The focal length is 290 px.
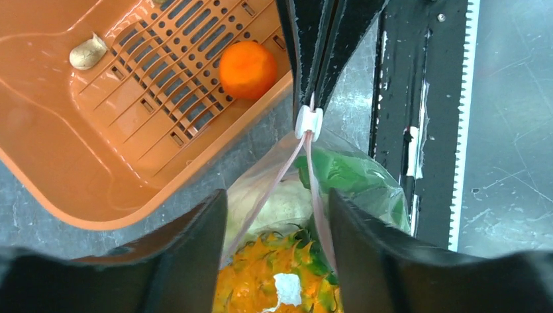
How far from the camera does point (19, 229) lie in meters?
0.437

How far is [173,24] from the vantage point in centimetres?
40.1

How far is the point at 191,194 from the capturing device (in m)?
0.421

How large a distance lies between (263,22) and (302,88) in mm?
309

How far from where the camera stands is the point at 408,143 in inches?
15.77

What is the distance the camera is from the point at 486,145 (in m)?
0.392

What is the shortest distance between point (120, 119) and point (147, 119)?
40 millimetres

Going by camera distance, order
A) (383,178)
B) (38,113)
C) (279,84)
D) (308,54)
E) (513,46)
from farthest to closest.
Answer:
(513,46), (38,113), (279,84), (383,178), (308,54)

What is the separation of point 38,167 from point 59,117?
111mm

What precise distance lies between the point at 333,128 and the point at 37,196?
34.1 centimetres

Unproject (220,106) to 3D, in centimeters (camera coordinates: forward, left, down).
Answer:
(40.3, 7.9, -7.0)

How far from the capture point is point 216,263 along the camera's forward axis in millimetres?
121

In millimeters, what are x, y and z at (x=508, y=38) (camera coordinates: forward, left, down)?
(390, -322, -165)

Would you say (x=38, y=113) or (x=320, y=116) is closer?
(x=320, y=116)

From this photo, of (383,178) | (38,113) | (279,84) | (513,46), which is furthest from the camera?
(513,46)

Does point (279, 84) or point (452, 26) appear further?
point (452, 26)

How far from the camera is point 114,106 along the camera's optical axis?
0.404 m

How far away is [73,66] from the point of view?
38.8 cm

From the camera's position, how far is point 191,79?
397 millimetres

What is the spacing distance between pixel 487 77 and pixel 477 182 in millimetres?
148

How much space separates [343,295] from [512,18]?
1.565ft

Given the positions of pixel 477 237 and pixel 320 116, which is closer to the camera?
pixel 320 116

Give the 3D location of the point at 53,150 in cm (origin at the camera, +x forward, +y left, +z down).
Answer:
(30.9, 24.1, -0.6)
